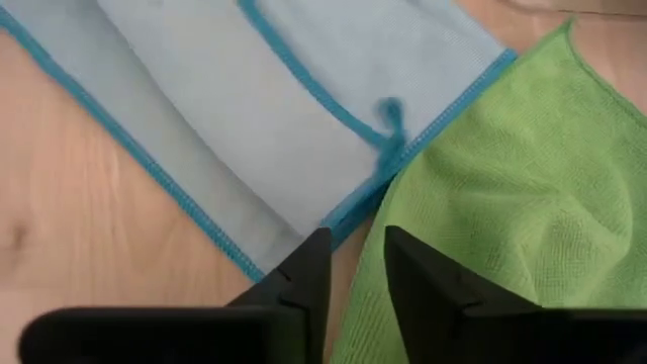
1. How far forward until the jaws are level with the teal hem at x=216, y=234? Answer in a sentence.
Ignoring sideways offset, the teal hem at x=216, y=234 is ahead of the fingertips along the tool axis by 3.3 cm.
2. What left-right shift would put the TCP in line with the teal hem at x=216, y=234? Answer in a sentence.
Lining my fingers up with the teal hem at x=216, y=234 takes a sideways move of 5.9 cm left.
